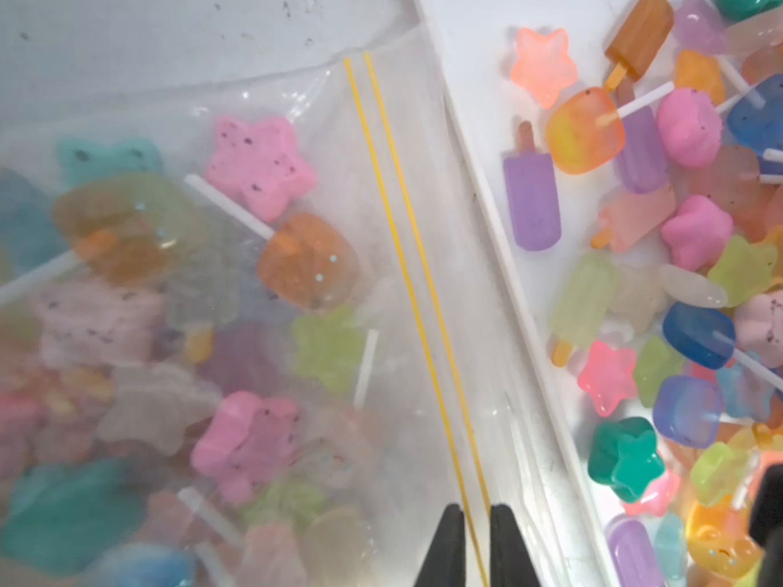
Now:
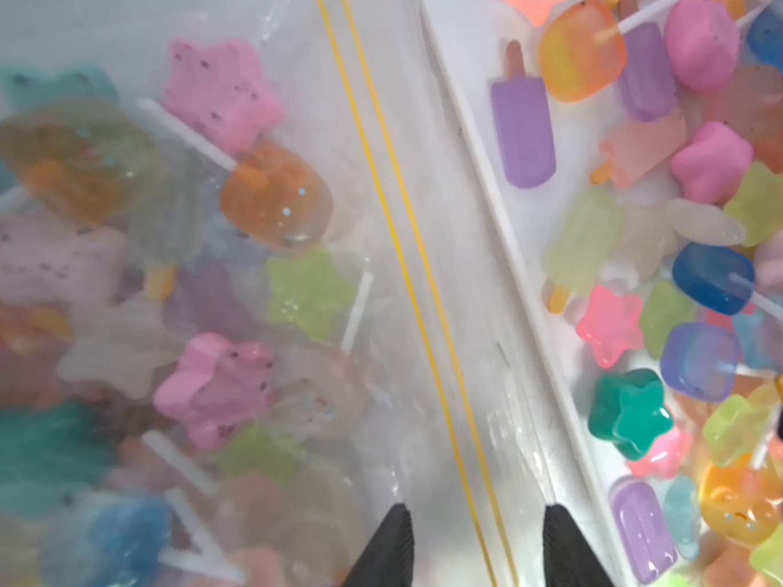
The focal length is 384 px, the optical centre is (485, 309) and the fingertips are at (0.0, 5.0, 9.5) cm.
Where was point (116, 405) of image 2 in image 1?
[151, 461]
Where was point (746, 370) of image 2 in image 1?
[728, 418]
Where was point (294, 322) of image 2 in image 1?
[317, 378]
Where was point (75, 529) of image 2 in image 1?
[104, 584]
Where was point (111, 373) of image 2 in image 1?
[147, 432]
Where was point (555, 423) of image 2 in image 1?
[556, 466]
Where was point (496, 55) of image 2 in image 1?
[509, 131]
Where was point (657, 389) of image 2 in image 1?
[650, 438]
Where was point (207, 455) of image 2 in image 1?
[236, 509]
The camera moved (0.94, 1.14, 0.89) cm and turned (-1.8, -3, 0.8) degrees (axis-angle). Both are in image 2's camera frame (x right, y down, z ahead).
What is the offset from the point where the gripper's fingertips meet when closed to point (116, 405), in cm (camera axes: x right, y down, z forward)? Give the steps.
Match in image 1: (151, 461)
Lens distortion: small
Without the rotation = (151, 461) rotated by (1.8, 3, -0.8) degrees = (190, 445)
Parallax in x = 190 - 116 = 74 px
Pixels from centre = 190 - 485 = -295 px
Depth = (focal length * move right - pixels from centre * move ahead) / parallax = (384 * 0.94 - (-295) * 0.89) / 74 = (360.96 - (-262.55)) / 74 = 623.51 / 74 = 8.4 cm
Right of the camera = (x - centre x) * depth / focal length = (116 - 485) * 8.4 / 384 = -8.1 cm
Down from the camera = (y - centre y) * depth / focal length = (405 - 309) * 8.4 / 384 = 2.1 cm
From the fingertips = (right, down, depth) - fingertips = (-8.1, 2.1, 8.4) - (0.0, 5.0, 9.5) = (-8.1, -2.9, -1.1) cm
Between the fingers? no
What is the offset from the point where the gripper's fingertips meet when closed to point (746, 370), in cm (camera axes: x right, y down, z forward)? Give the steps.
Match in image 1: (728, 418)
Lens distortion: small, but non-square pixels can throw off triangulation
Depth by eye ≈ 11.0 cm
Right of the camera = (x - centre x) * depth / focal length = (746 - 485) * 11.0 / 384 = 7.5 cm
Down from the camera = (y - centre y) * depth / focal length = (370 - 309) * 11.0 / 384 = 1.7 cm
From the fingertips = (right, down, depth) - fingertips = (7.5, 1.7, 11.0) - (0.0, 5.0, 9.5) = (7.5, -3.3, 1.5) cm
Between the fingers? no
